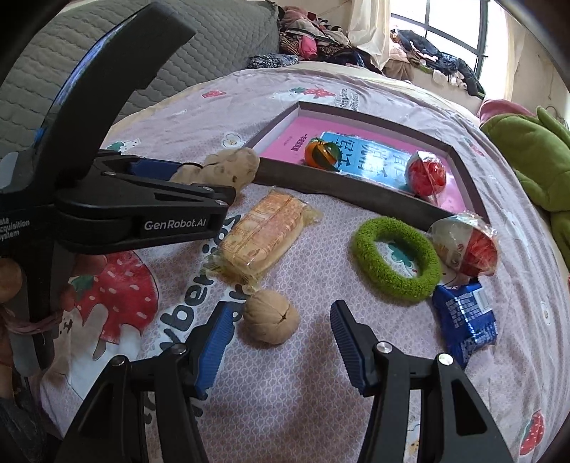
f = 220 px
[request] Tell me: the surface at (292,285) or the surface at (283,85), which is nearer the camera?
[reply] The surface at (292,285)
[request] Tell me: the surface at (183,225) or the surface at (142,291), which is nearer the camera?
[reply] The surface at (183,225)
[request] Tell me: the surface at (370,292) or the surface at (336,209), which is nearer the camera?
[reply] The surface at (370,292)
[request] Between the surface at (283,85) and the surface at (370,292), what's the distance?
[reply] 0.613 meters
[request] What depth would a depth sensor at the camera report for the surface at (311,298)?
[reply] 0.142 meters
[request] What is the distance between the surface at (292,285) and the surface at (311,298), measured point to point?
[reply] 0.017 meters
